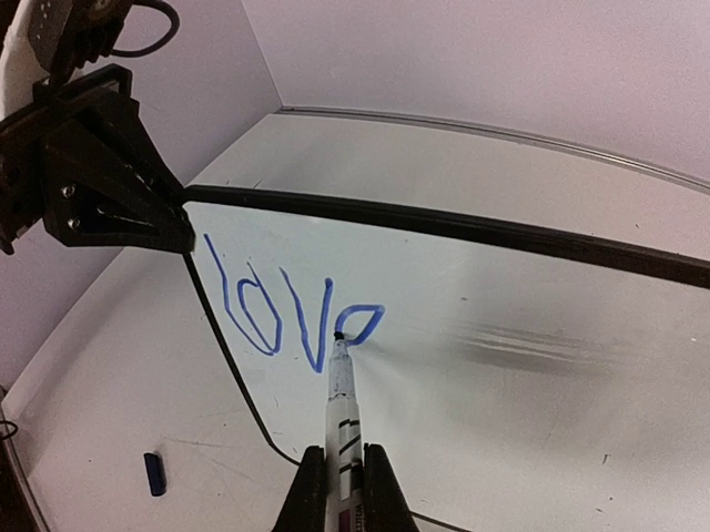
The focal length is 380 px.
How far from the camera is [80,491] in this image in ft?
0.932

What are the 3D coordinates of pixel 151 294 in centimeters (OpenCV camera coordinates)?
(-25.0, 3.5, 44.6)

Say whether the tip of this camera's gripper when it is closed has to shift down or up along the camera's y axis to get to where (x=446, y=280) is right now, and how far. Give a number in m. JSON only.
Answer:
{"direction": "up", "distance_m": 0.047}

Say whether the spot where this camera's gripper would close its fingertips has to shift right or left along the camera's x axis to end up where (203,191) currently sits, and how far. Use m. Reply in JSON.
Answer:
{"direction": "left", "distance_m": 0.056}

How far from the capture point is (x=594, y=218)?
0.346 meters

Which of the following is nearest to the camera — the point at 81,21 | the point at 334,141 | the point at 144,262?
the point at 81,21

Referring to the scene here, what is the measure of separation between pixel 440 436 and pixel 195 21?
0.683m

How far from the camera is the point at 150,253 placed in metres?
0.506

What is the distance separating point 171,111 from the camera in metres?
0.554

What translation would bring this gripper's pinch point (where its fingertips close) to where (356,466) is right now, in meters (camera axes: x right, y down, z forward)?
(0.000, -0.002, -0.008)

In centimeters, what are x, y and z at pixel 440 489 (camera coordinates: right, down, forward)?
(5.0, 11.9, 17.7)

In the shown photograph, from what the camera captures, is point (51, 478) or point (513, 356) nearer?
point (513, 356)

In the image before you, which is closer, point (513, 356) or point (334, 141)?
point (513, 356)

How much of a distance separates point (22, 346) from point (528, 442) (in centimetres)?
65.2

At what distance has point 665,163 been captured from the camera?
0.378 meters

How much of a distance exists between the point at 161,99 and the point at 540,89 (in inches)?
22.44

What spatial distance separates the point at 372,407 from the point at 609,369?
0.322 ft

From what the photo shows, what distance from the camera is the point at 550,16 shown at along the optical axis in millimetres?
345

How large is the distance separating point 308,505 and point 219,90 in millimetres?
696

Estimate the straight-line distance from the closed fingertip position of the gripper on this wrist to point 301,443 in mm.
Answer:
146

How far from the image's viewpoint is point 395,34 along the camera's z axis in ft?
1.602

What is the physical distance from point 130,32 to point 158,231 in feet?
1.673

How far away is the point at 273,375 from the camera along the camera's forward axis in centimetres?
18.4

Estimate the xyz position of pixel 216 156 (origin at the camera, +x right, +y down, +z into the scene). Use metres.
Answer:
(-0.240, -0.204, 0.662)

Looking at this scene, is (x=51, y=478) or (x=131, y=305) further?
(x=131, y=305)

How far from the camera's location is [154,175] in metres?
0.148

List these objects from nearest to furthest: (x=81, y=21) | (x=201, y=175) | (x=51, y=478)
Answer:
(x=81, y=21), (x=51, y=478), (x=201, y=175)
